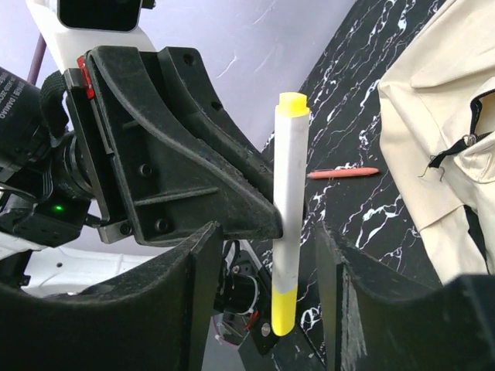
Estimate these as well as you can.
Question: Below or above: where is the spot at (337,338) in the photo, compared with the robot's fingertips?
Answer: below

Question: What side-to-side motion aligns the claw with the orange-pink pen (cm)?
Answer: right: 11.6

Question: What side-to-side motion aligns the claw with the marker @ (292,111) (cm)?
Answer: right: 1.1

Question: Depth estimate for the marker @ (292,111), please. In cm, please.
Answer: 12.0

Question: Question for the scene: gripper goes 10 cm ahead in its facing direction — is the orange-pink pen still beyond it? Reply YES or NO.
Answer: YES

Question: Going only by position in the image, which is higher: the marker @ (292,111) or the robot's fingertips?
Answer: the marker @ (292,111)

